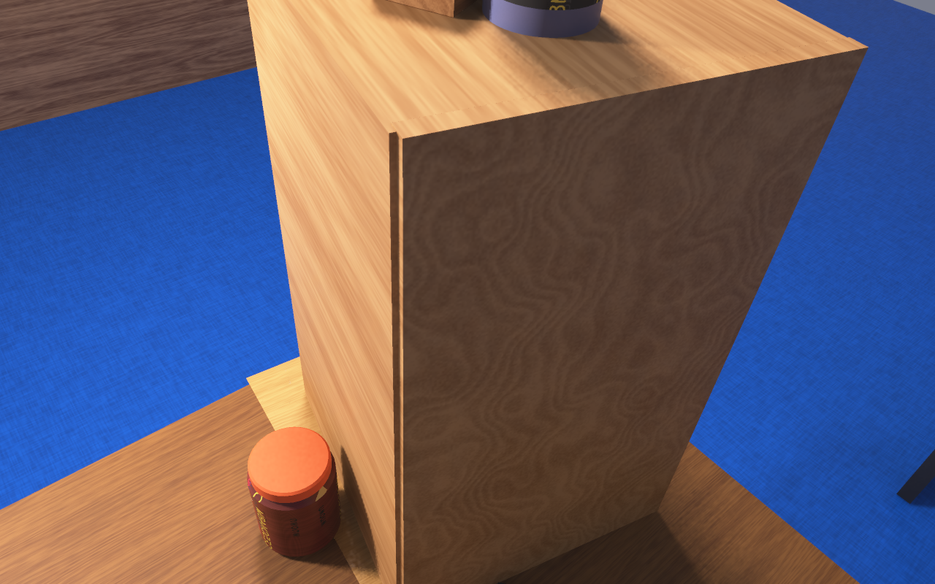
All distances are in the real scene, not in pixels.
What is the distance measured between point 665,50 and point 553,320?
16.5cm

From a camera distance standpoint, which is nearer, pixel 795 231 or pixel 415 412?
pixel 415 412

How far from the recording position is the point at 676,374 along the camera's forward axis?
1.836ft

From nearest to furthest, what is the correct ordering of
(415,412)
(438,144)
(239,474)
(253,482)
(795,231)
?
(438,144)
(415,412)
(253,482)
(239,474)
(795,231)

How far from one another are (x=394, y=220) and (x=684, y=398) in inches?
13.90

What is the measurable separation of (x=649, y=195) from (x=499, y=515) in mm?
304

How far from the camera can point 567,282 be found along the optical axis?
421mm

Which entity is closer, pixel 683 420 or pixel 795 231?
pixel 683 420

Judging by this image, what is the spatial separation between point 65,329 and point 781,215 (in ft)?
6.74

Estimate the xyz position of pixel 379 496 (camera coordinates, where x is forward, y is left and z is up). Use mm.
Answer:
(561, 68, -159)

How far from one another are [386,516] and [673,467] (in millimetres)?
287

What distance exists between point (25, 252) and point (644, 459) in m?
2.24

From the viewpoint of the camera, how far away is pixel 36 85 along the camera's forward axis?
8.949 feet

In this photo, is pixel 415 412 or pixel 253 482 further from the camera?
pixel 253 482

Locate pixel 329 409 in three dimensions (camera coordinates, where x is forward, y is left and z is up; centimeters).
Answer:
(68.3, 13.0, -11.1)

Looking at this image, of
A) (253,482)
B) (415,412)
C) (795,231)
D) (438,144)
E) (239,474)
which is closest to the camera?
(438,144)

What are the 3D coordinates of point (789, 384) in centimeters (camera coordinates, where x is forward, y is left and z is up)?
(204.0, -90.9, -26.1)

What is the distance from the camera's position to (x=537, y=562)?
686 mm

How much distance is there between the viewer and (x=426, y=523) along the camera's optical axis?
21.12 inches

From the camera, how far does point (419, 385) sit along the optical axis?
42.2cm

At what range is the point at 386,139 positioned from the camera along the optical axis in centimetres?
31.3

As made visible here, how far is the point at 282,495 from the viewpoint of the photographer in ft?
2.00

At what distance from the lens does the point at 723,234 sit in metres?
0.46
